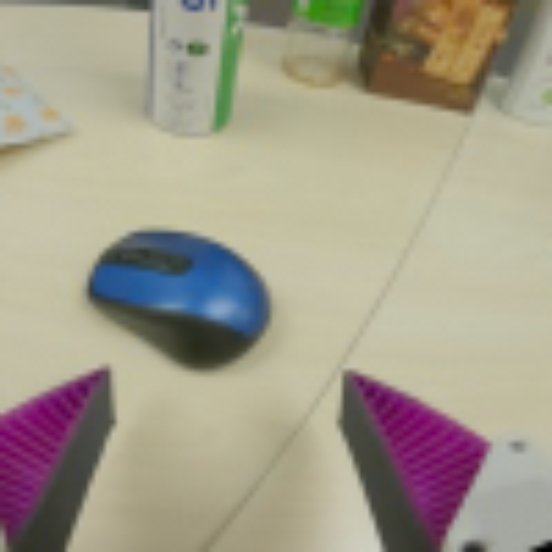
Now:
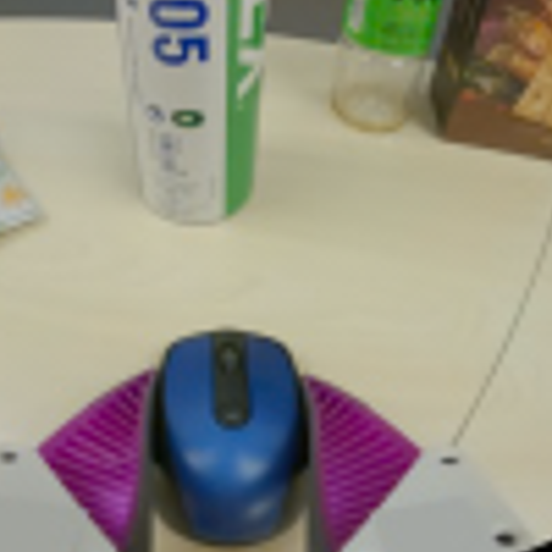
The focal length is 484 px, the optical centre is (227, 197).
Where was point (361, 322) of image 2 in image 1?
[315, 195]
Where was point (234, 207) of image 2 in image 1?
[218, 124]
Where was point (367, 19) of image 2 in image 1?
[312, 0]
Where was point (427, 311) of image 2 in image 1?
[362, 191]
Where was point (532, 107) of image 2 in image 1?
[436, 66]
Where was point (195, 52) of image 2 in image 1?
[208, 3]
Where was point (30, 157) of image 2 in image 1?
[54, 95]
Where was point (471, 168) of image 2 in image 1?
[390, 111]
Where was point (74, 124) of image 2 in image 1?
[86, 74]
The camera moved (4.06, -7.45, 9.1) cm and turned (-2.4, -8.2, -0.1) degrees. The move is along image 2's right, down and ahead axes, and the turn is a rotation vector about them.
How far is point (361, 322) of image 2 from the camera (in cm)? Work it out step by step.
Same point in image 1: (315, 195)
Lens distortion: too large to triangulate
Estimated depth ≈ 21.9 cm
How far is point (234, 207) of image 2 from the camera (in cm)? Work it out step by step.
Same point in image 1: (218, 124)
Lens distortion: small
With the camera's turn undone = (218, 124) rotated by (2.4, 8.2, 0.1) degrees = (288, 102)
Disparity in y = 102 − 207 = -105 px
Pixels from centre = 102 − 197 = -95 px
Depth = (focal length × move down − pixels from centre × move ahead) ÷ disparity = (484 × (-7.45) − (-95) × 9.1) ÷ (-105) = (-3605.8 − (-864.5)) ÷ (-105) = -2741.3 ÷ (-105) = 26.1 cm
